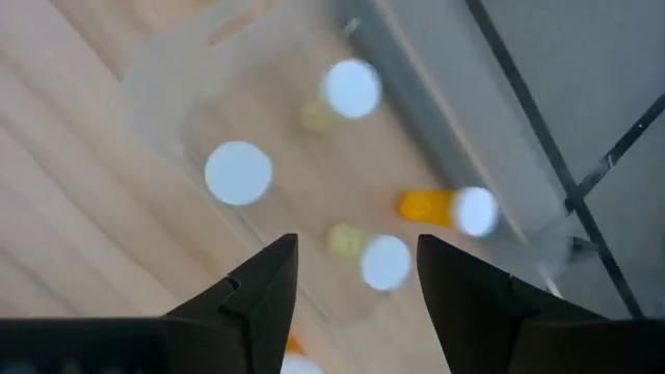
1. gripper to the wide white cap at (474, 203): go left or go right?
right
2. Robot, how far forward along the tool axis is the wide white cap at (474, 203) from your fingertips in cm? Round it.
8 centimetres
